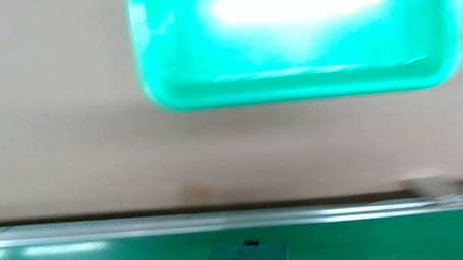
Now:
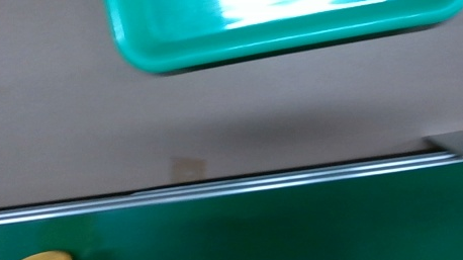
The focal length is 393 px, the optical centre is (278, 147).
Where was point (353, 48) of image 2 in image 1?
[350, 101]
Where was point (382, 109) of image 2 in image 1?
[371, 154]
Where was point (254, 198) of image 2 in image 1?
[263, 232]
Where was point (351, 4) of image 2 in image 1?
[352, 64]
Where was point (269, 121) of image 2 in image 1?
[273, 158]
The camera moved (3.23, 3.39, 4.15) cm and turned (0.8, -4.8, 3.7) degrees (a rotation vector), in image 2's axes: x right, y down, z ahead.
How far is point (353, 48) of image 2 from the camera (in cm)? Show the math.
Match in image 1: (350, 101)
Lens distortion: small
With the camera's turn undone = (350, 101) rotated by (-0.8, 4.8, -3.7) degrees = (381, 100)
Disparity in y = 100 - 48 = 52 px
Pixels from centre = 100 - 147 = -47 px
Depth = (focal length * move down - pixels from centre * move ahead) / disparity = (393 * 3.39 - (-47) * 4.15) / 52 = (1332.27 - (-195.05)) / 52 = 1527.32 / 52 = 29.4 cm
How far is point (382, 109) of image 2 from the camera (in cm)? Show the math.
Match in image 1: (371, 154)
Lens distortion: small
With the camera's turn undone = (371, 154) rotated by (-0.8, 4.8, -3.7) degrees = (407, 152)
Disparity in y = 152 - 109 = 43 px
Pixels from centre = 152 - 147 = 5 px
Depth = (focal length * move down - pixels from centre * move ahead) / disparity = (393 * 3.39 - 5 * 4.15) / 43 = (1332.27 - 20.75) / 43 = 1311.52 / 43 = 30.5 cm
